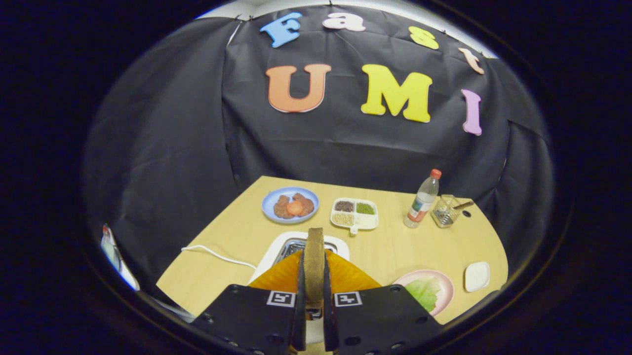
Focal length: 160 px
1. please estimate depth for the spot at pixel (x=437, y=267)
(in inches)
11.4
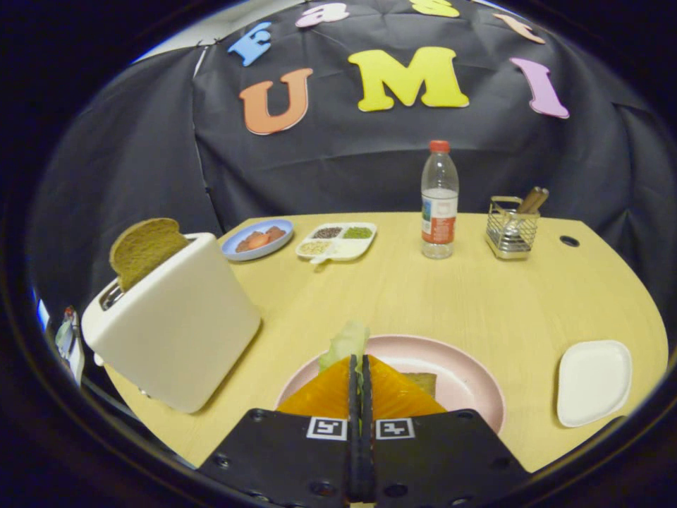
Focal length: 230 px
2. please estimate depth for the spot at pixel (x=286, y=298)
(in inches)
14.2
